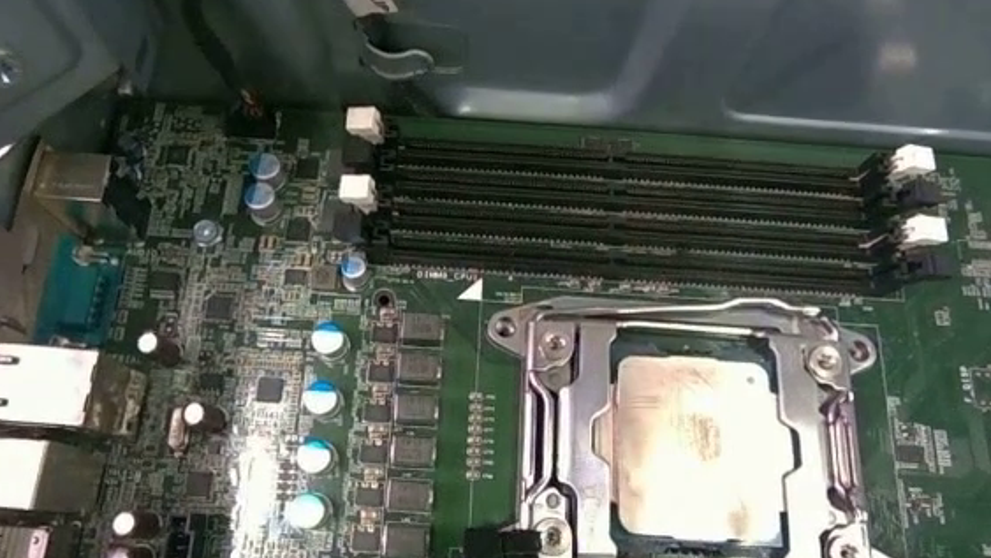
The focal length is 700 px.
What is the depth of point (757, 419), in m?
0.17
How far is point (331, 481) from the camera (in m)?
0.17
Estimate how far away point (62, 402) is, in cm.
14.6
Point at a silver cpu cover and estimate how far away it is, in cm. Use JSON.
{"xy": [692, 470], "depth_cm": 16.5}
